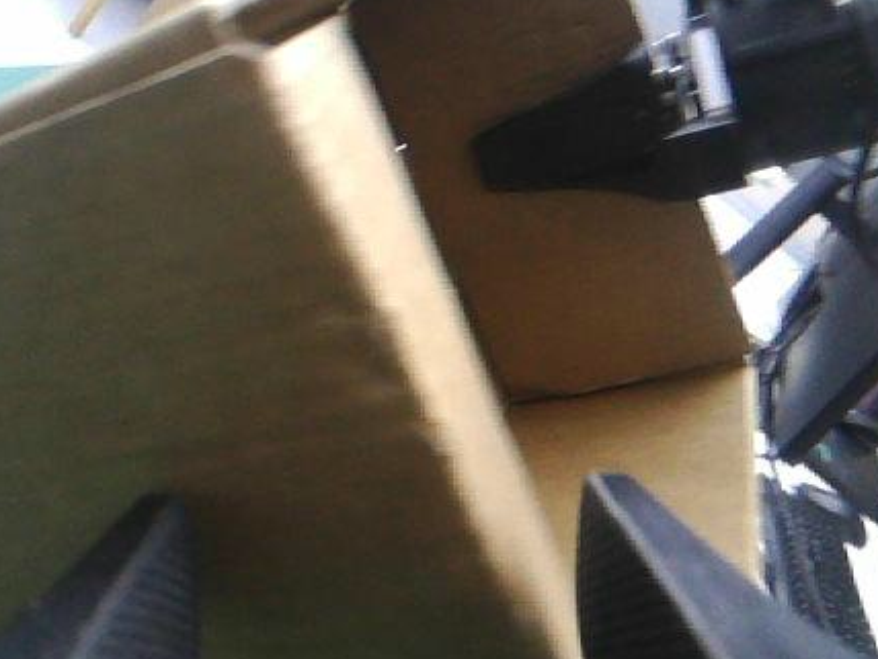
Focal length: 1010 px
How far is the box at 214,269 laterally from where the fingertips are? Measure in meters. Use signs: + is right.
-0.018
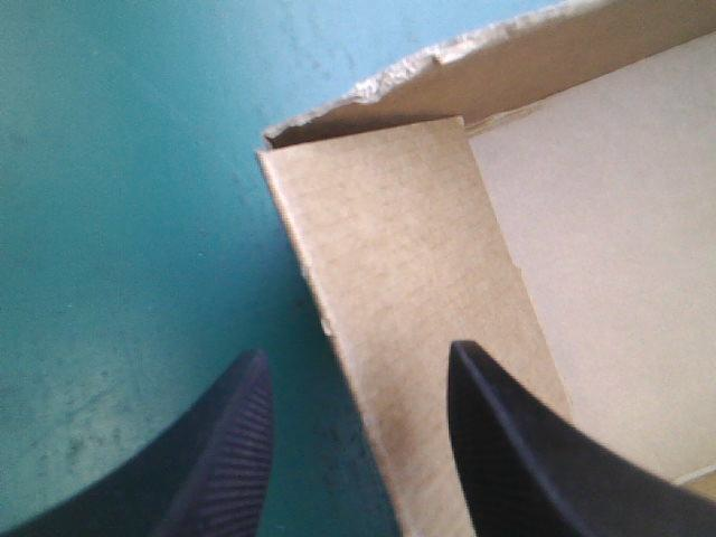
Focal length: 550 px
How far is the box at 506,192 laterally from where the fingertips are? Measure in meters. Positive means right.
0.069
